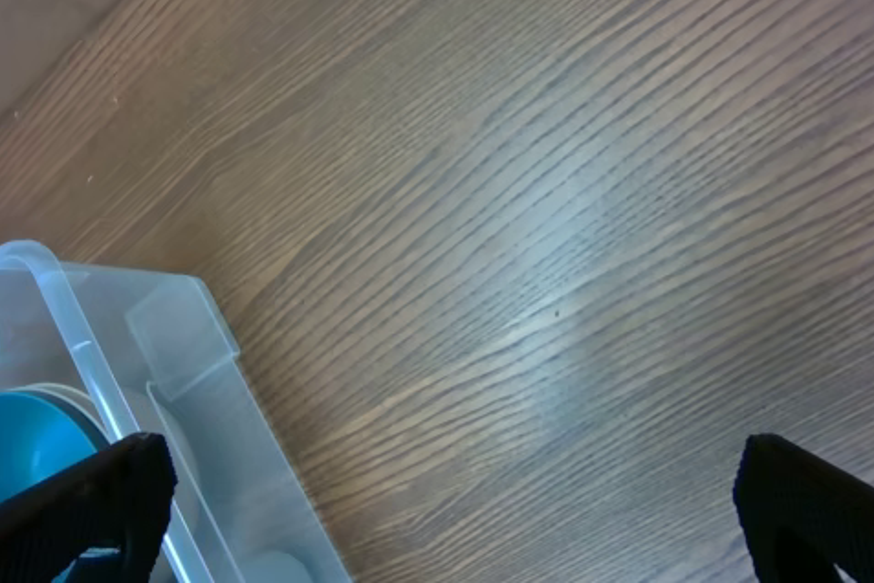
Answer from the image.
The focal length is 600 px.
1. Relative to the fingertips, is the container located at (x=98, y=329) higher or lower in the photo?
The container located at (x=98, y=329) is higher in the photo.
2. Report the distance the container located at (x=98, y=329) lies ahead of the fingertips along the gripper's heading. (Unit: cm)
About 19.3 cm, forward only.
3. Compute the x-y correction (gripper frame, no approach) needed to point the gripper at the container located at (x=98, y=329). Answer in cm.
You'd move 18.5 cm left and 9.6 cm down.
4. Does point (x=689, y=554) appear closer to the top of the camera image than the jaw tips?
No.
